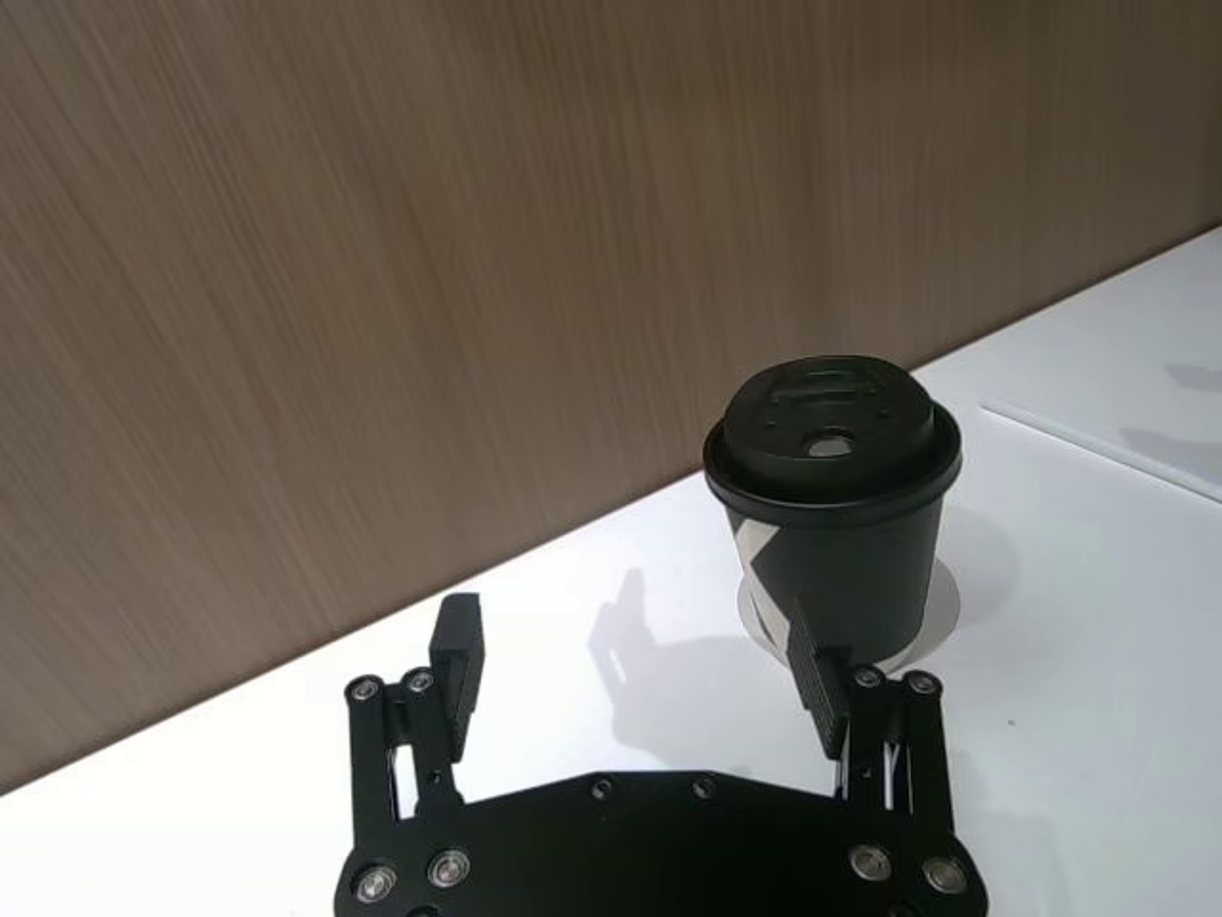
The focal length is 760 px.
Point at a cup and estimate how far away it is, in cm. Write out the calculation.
Location: (833, 457)
Edges: (714, 492), (939, 521)
Size in pixels = √((939 - 714)² + (521 - 492)²) = 227 px
Actual size ≈ 7.5 cm
Distance from the camera = focal length · actual size / size in pixels = 760 · 7.5 / 227 = 25.1 cm
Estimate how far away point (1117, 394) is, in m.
0.43
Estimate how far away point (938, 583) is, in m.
0.33
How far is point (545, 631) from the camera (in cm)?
35.6
